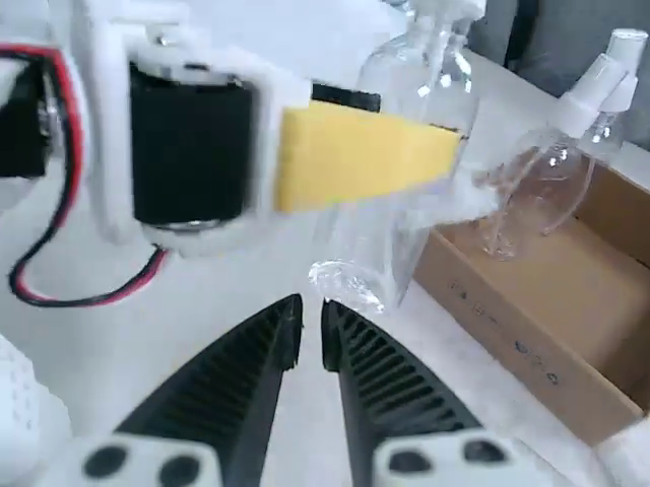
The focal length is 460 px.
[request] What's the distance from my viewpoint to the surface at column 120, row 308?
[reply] 30.8 cm or so.
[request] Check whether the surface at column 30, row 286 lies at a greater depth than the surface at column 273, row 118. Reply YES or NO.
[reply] YES.
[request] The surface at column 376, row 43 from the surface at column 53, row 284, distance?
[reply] I'd say 42.4 cm.
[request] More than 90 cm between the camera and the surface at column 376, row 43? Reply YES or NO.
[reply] NO.
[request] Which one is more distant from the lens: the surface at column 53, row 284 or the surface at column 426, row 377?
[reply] That would be the surface at column 53, row 284.
